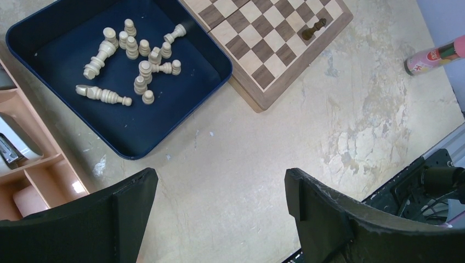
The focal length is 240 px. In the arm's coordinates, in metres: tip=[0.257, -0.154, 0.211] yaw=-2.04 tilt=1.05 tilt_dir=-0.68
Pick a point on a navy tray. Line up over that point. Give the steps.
Navy tray: pixel (54, 40)
Spot straight below the gripper: (182, 175)
Offset right in the image ≈ -0.168 m
Offset up in the image ≈ 0.165 m
Image right, in the arm's axes = (cos(yaw), sin(yaw)) = (cos(-2.04), sin(-2.04)) = (-0.452, -0.892)
Image up, in the arm's axes = (-sin(yaw), cos(yaw)) = (0.892, -0.452)
Move = offset right × image right + offset up × image up = -0.168 × (-0.452, -0.892) + 0.165 × (0.892, -0.452) = (0.223, 0.075) m
Goal = tip + move = (0.257, -0.154) + (0.223, 0.075) = (0.480, -0.079) m
Distance to move = √(0.223² + 0.075²) = 0.235 m
Lined up already (within 0.02 m)? 0.235 ≥ 0.02, so no
